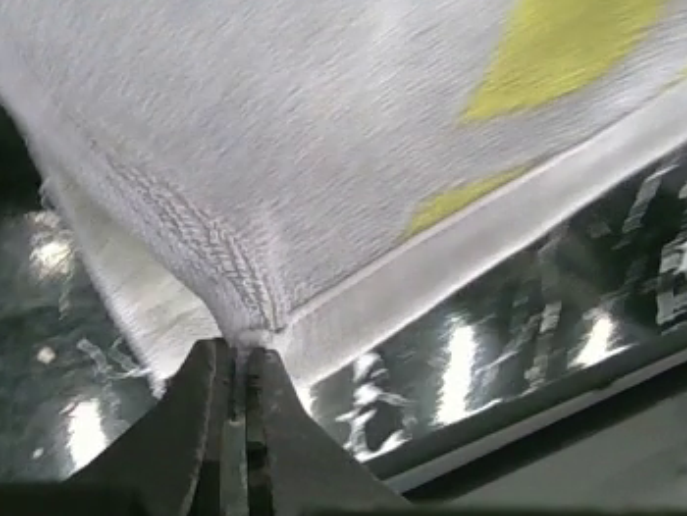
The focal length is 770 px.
- Of point (161, 454) and point (611, 454), which has the smaller depth? Reply in plain English.
- Point (161, 454) is closer.
- Of point (684, 265) and point (560, 256), which has the smaller depth? Reply in plain English.
- Point (560, 256) is closer.
- Of point (140, 397) and point (646, 230), which has the smaller depth? Reply in plain English.
- Point (140, 397) is closer.
